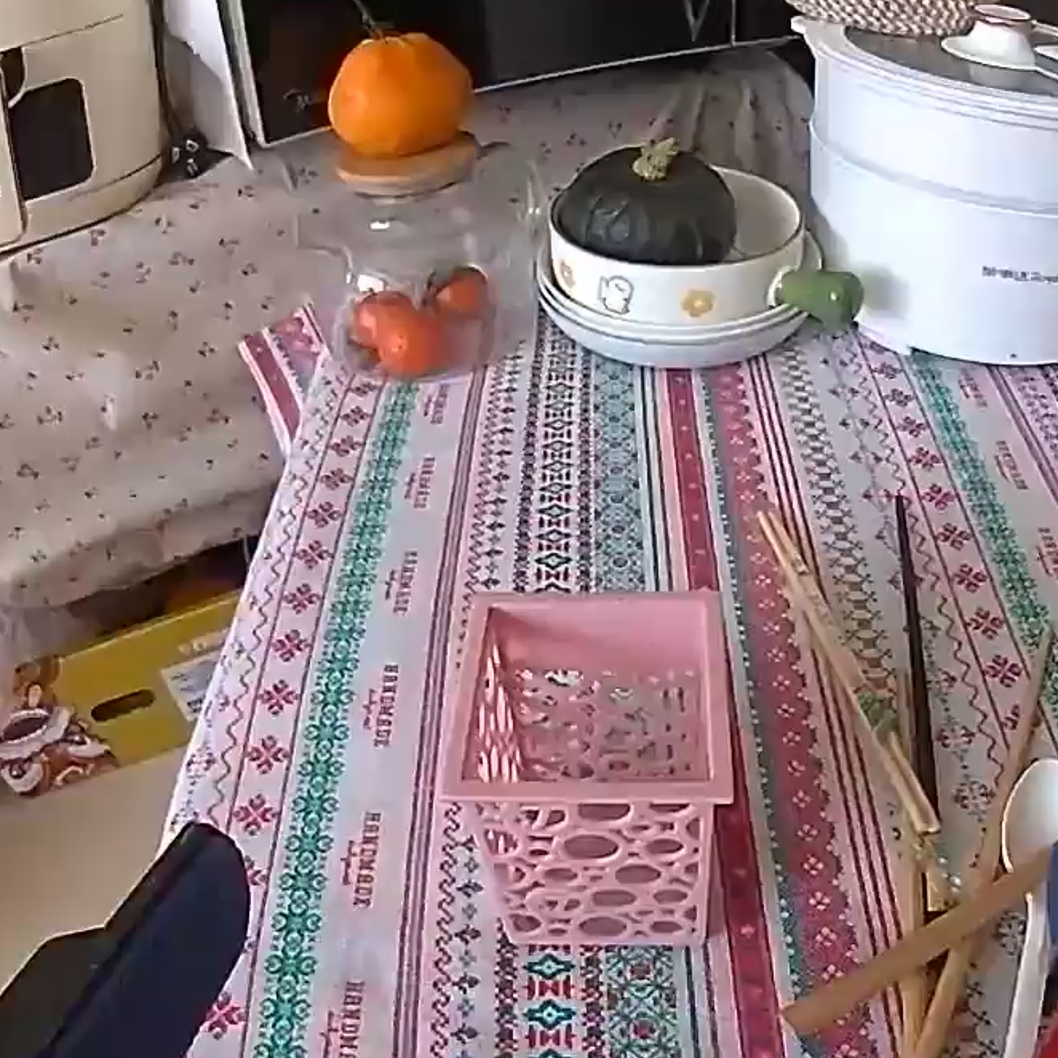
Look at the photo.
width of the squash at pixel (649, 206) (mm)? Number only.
102
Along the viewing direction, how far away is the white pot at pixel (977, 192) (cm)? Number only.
48.4
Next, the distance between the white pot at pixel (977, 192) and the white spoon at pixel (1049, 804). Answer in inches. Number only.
12.8
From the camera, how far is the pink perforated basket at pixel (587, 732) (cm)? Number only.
34.2
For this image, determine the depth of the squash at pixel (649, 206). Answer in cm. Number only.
52.3
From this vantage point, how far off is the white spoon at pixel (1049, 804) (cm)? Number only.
34.2
